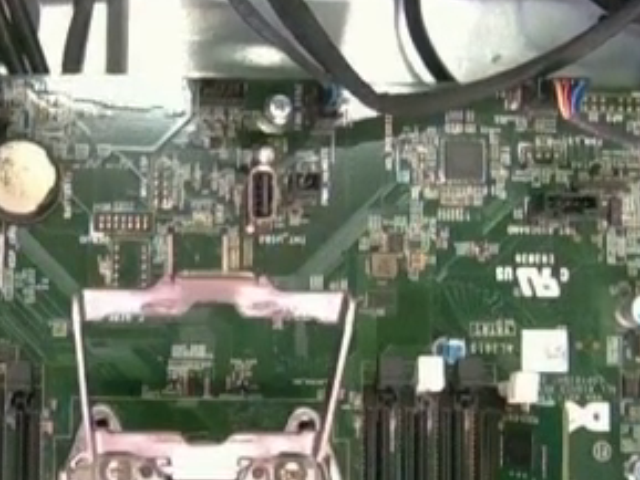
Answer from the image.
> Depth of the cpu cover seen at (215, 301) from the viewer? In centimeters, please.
Approx. 23.8 cm.
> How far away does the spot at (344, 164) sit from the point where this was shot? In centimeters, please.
Approx. 25.2 cm.
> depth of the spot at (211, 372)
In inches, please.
Approx. 9.3 in.
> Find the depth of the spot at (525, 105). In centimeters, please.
Approx. 26.4 cm.
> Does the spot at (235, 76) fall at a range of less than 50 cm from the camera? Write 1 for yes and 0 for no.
1
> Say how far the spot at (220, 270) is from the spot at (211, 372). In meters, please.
Approx. 0.028 m.
